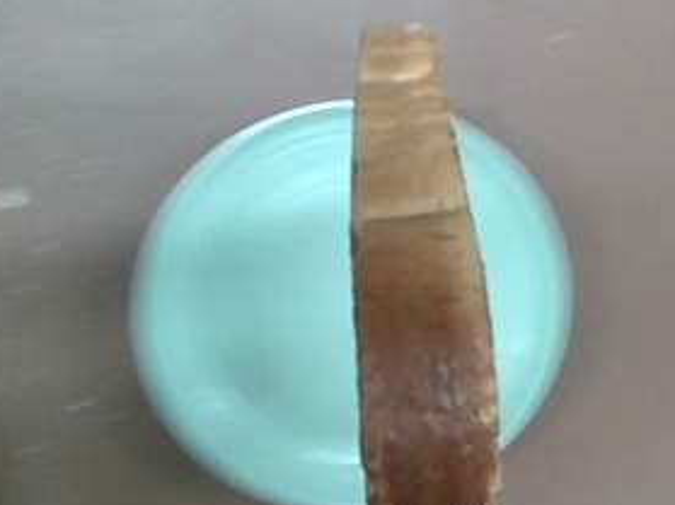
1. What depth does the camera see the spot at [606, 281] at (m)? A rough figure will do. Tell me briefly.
0.48 m from the camera.
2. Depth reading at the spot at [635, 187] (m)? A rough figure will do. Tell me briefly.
The depth is 0.48 m.
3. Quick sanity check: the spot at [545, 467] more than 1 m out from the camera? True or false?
False.
